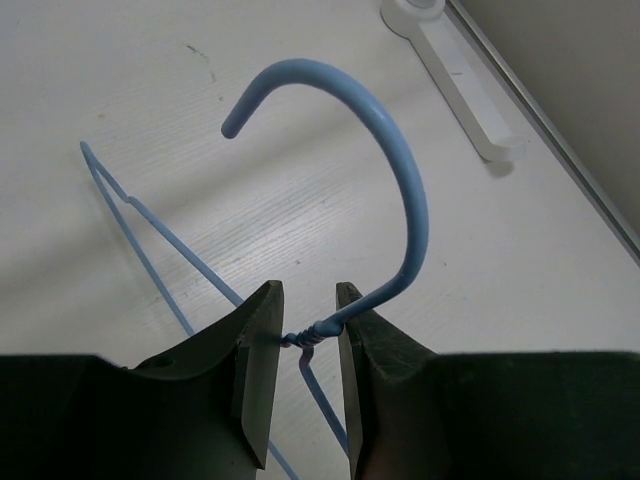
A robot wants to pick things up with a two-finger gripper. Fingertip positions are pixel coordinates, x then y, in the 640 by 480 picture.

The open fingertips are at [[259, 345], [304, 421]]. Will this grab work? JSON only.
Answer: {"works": false, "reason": "slips"}

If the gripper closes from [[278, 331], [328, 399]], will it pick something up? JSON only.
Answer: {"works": true}

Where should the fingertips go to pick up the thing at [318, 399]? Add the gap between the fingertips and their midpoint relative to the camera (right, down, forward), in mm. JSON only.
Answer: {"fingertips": [[285, 348], [352, 445]], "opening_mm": 75, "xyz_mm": [-3, 97, 252]}

